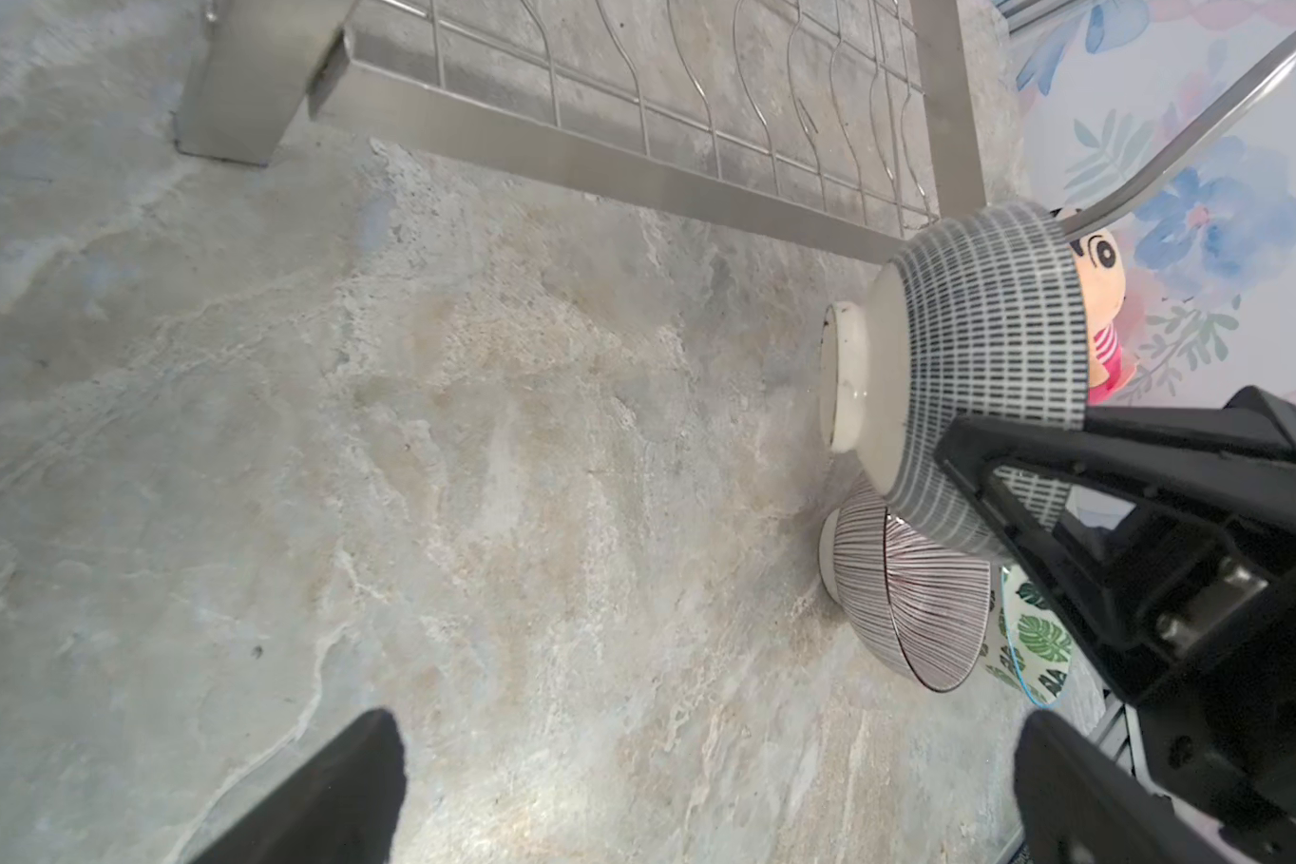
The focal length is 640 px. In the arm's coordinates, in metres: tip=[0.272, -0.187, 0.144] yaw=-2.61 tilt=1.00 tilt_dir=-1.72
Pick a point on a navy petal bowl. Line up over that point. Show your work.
Navy petal bowl: pixel (983, 325)
Going straight down, the gripper lands at: (384, 651)
Gap right in the picture ≈ 0.097 m
Gap up in the picture ≈ 0.082 m
Picture right, in the arm's axes = (cos(yaw), sin(yaw)) = (cos(-2.61), sin(-2.61)) = (-0.862, -0.507)
Picture up, in the arm's axes = (-sin(yaw), cos(yaw)) = (0.507, -0.862)
Move = gap right · picture right + gap up · picture up = 0.097 · (-0.862, -0.507) + 0.082 · (0.507, -0.862) = (-0.042, -0.120) m
Target = tip + move = (0.272, -0.187) + (-0.042, -0.120) = (0.230, -0.307) m
Length of the move = √((-0.042)² + (-0.120)²) = 0.127 m
Lined up to begin with (within 0.02 m)? 0.127 ≥ 0.02, so no
